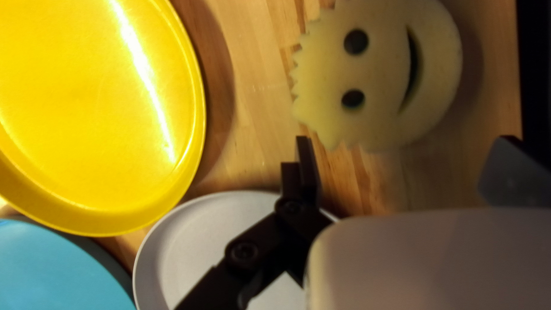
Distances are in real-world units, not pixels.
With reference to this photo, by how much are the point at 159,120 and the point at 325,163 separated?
5.60 inches

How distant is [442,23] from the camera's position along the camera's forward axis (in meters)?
0.169

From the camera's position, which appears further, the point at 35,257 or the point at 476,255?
the point at 35,257

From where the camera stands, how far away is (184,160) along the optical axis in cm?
26.1

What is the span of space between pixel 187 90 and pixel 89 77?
0.279 feet

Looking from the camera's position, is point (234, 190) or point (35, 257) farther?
point (35, 257)

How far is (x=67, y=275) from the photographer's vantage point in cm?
33.6

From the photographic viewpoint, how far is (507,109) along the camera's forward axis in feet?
0.694

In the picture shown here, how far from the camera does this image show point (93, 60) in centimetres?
24.7

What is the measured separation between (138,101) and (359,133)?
179 millimetres

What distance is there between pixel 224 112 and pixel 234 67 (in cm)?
3.7

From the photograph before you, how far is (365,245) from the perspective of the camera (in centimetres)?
7.1

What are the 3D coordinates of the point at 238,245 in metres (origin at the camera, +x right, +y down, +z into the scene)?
(-0.010, 0.029, 0.094)

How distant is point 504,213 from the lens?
0.258ft

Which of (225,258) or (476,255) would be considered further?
(225,258)

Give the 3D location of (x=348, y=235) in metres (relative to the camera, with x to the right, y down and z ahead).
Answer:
(0.018, 0.020, 0.074)

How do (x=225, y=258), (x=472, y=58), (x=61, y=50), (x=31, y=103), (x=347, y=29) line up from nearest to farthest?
(x=225, y=258) < (x=347, y=29) < (x=472, y=58) < (x=61, y=50) < (x=31, y=103)

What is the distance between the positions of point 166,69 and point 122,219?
0.483 feet

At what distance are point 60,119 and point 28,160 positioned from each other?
62 millimetres

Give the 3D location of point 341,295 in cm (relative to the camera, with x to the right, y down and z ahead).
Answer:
(1.4, 2.9, 6.2)

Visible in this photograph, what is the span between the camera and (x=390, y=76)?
18.1cm

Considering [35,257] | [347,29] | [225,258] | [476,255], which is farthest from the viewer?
[35,257]

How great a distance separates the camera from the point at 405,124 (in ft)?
0.617
